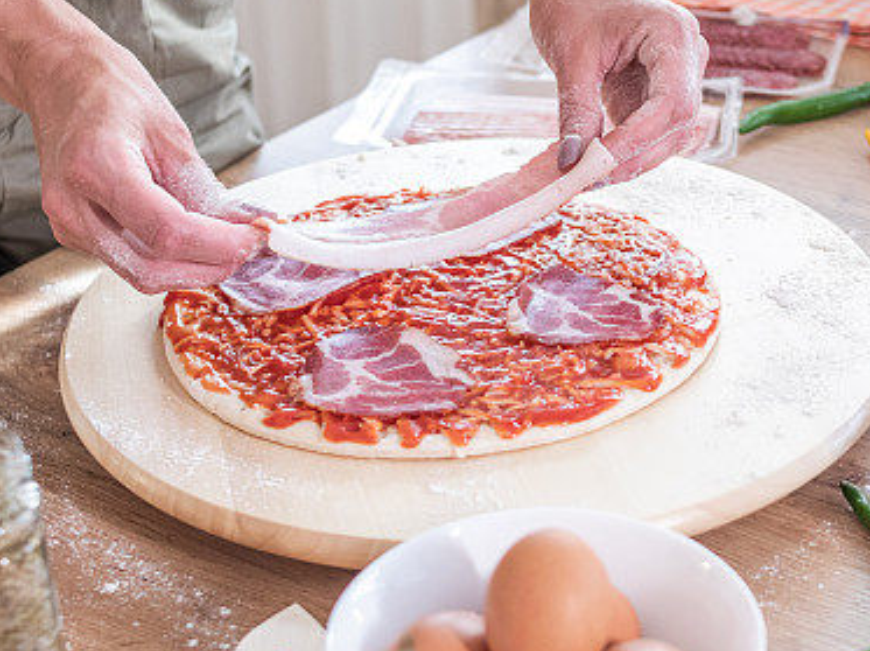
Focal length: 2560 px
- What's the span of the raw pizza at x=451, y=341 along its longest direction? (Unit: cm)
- Approx. 25.6 centimeters.
